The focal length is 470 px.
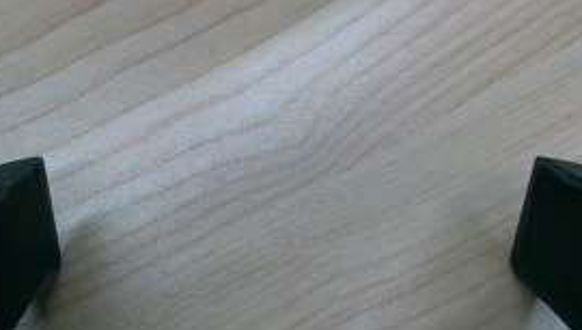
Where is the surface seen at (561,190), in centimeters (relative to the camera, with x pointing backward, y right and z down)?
(-7.7, 4.2, 0.4)

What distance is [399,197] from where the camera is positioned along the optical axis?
0.109 m

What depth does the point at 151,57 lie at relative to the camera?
0.385 ft

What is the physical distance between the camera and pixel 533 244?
0.083 meters

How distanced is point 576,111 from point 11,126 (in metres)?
0.139

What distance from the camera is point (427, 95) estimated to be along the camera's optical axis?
0.397ft

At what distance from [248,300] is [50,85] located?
71 millimetres

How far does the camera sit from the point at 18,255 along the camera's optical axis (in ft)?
0.231

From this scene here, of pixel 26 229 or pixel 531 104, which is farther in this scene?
pixel 531 104

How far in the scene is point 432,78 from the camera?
0.405 ft

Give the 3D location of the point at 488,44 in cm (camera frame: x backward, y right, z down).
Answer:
(-13.0, 5.2, -3.2)

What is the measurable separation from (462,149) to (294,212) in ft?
0.144

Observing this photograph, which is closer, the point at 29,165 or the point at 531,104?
the point at 29,165

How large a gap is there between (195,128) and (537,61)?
91 mm

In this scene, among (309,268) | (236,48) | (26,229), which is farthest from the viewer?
(236,48)

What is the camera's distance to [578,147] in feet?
0.391

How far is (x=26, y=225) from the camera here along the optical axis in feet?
0.239

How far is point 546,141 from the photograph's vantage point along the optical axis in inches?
4.69

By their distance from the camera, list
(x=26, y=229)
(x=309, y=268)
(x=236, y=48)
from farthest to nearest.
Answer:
(x=236, y=48) > (x=309, y=268) > (x=26, y=229)

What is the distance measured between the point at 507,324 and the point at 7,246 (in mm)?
96

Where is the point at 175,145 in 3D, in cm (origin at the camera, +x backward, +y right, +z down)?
(-10.8, -2.7, -0.5)

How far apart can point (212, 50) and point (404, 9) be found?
54 millimetres

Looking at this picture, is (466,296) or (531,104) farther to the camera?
(531,104)
